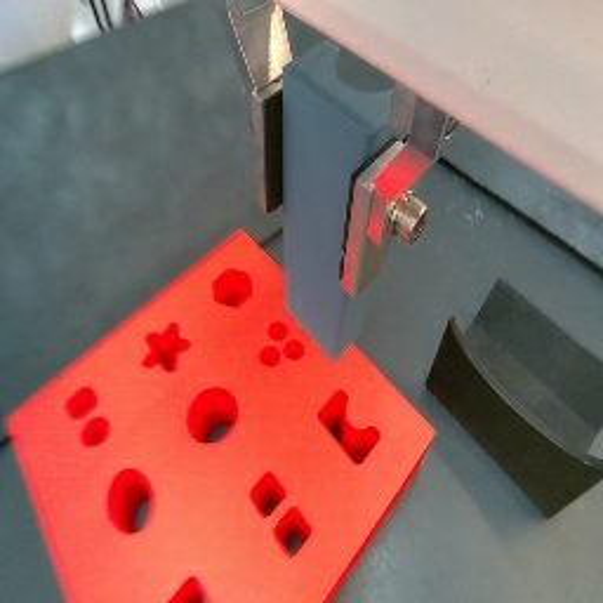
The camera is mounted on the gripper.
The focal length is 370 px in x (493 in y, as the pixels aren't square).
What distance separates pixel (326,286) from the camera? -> It's roughly 6.5 in from the lens.
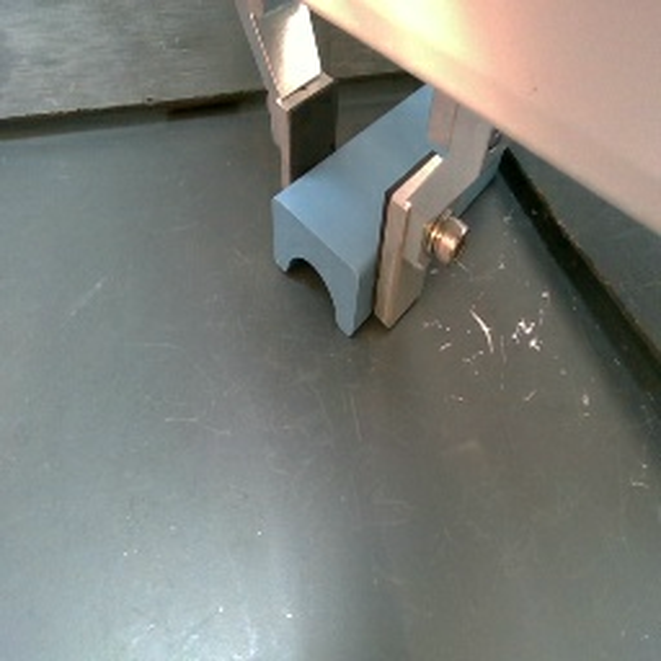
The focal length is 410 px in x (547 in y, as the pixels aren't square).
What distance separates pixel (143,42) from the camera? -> It's roughly 7.8 in from the lens.
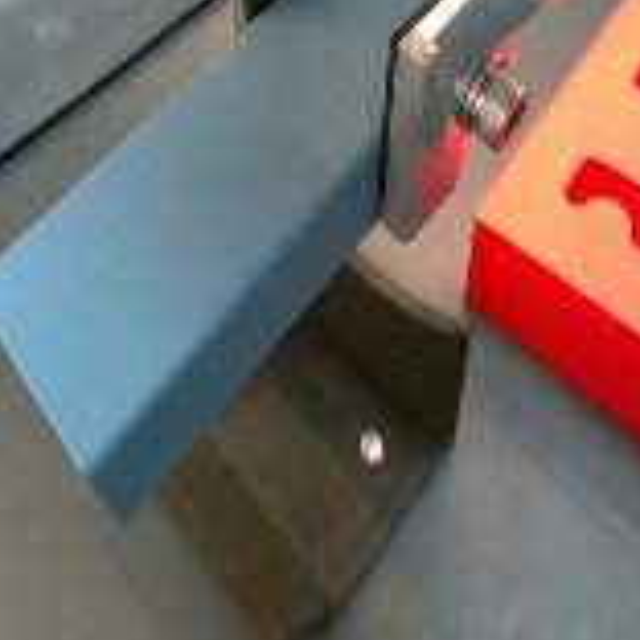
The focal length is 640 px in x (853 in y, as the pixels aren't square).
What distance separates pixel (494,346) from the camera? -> It's roughly 12.3 in from the lens.
